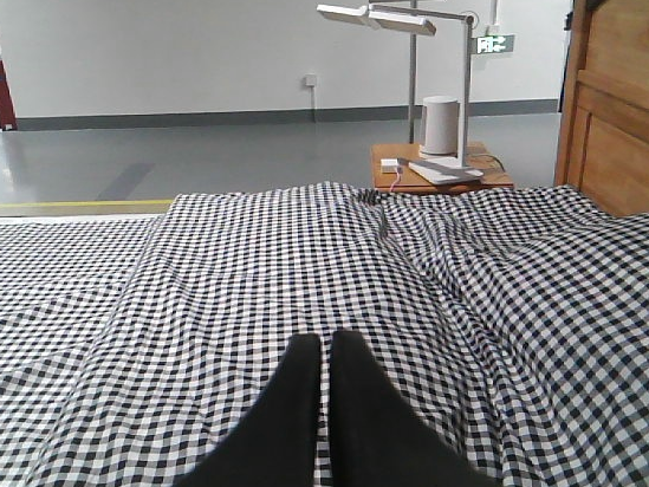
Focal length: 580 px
Prompt: Looking at this photo, what's the depth of pixel x=411, y=346?
Response: 0.79 m

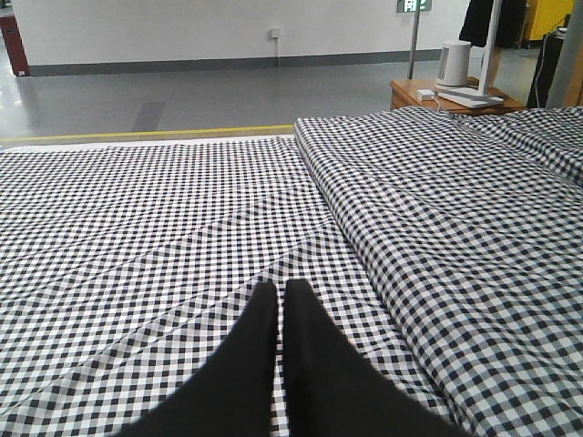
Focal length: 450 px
Prompt: Looking at this photo, what's the depth of pixel x=147, y=106?
Response: 3.63 m

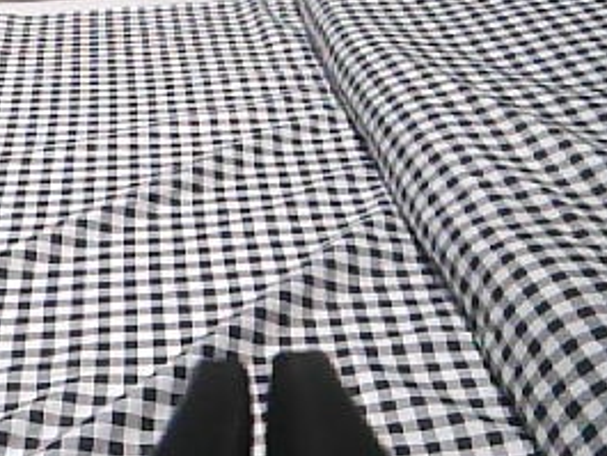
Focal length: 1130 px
Prompt: Looking at this photo, what's the depth of pixel x=585, y=10?
Response: 1.18 m

